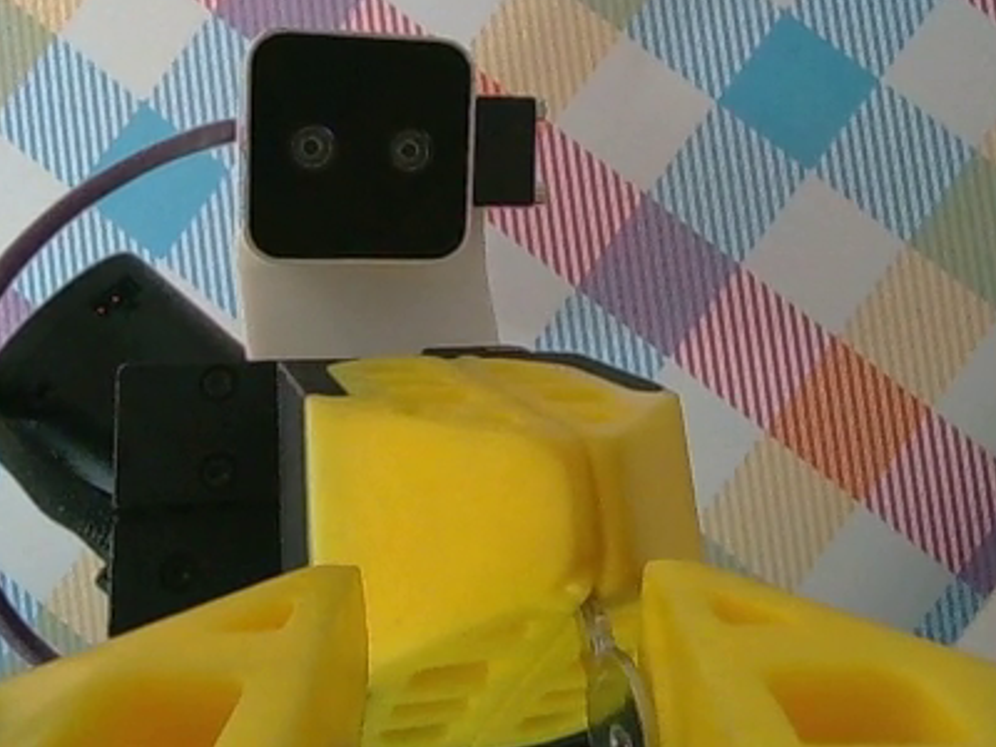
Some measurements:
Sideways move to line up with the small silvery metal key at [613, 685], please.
0.4 inches to the right
